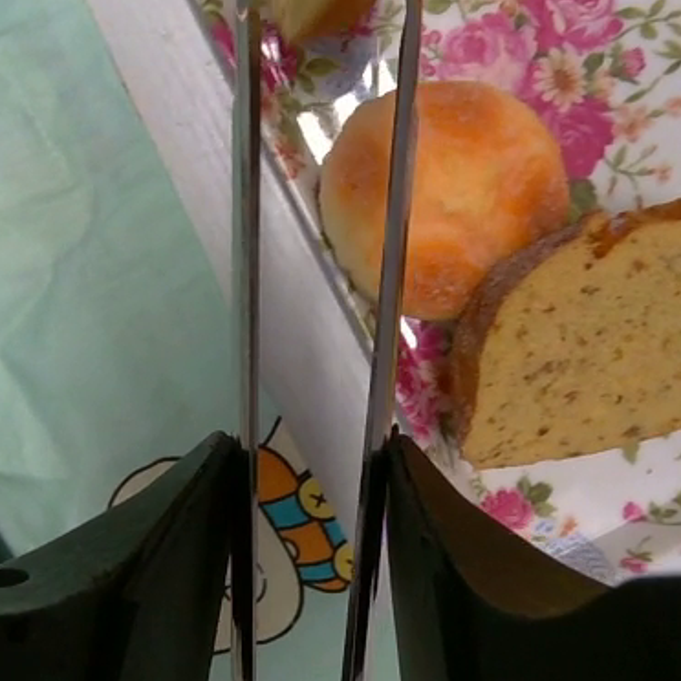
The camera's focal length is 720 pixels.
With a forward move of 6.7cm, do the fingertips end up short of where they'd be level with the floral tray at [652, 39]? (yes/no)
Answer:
yes
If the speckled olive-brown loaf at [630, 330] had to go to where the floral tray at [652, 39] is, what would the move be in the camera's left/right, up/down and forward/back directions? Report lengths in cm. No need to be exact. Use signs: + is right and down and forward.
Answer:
2, -9, 3
